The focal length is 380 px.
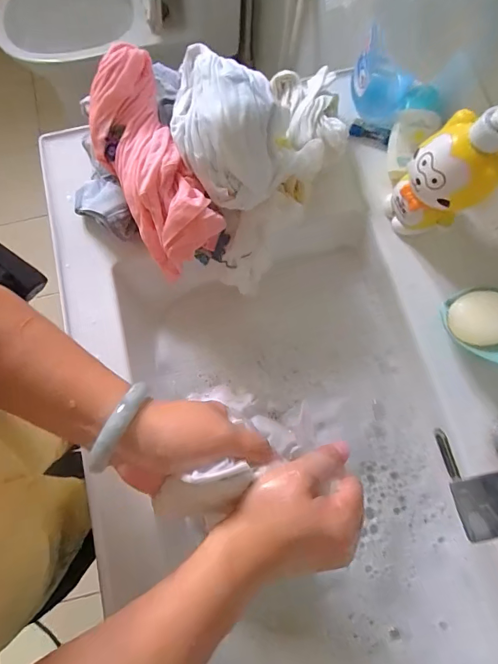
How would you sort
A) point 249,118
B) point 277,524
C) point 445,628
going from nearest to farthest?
point 277,524, point 249,118, point 445,628

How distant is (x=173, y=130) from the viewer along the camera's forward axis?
364 mm

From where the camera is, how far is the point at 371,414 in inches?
19.31

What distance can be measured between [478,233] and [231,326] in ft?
1.005

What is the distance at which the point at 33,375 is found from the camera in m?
0.259

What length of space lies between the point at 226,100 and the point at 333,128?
0.525ft

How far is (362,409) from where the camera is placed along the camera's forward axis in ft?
1.609

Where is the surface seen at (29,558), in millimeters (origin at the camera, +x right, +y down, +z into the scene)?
(-177, 180, 306)

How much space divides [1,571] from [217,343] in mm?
301

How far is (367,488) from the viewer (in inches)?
18.85

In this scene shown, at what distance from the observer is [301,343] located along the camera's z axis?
49.1cm

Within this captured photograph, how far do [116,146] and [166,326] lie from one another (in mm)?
217

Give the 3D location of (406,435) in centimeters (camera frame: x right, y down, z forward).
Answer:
(18.9, 12.3, 48.8)

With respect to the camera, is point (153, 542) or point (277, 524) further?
point (153, 542)

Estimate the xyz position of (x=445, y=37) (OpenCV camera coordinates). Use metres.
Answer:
(0.208, -0.315, 0.400)

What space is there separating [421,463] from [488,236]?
276 mm

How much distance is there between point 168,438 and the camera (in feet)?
0.891

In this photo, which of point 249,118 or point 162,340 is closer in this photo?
point 249,118

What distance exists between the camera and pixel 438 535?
0.470m

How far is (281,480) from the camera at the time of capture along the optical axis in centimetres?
28.1

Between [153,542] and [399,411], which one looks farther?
[399,411]

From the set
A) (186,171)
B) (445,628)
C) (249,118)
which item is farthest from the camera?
(445,628)

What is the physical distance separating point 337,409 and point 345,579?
0.186 m
